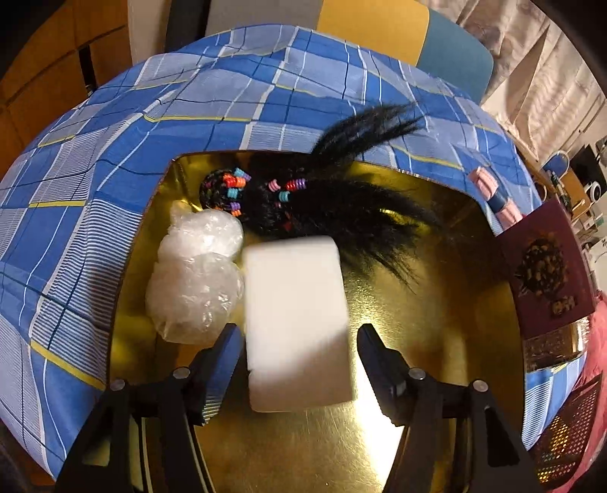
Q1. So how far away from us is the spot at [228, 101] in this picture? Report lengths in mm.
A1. I'd say 262 millimetres.

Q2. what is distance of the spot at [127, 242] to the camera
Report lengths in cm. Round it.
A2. The camera is 16 centimetres from the spot at [127, 242].

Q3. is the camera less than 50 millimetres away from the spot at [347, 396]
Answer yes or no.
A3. no

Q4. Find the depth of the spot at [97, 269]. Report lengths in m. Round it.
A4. Around 0.14 metres.

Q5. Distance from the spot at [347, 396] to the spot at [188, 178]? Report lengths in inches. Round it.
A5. It comes to 7 inches.

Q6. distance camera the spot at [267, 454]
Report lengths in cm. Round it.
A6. I'd say 11 centimetres.

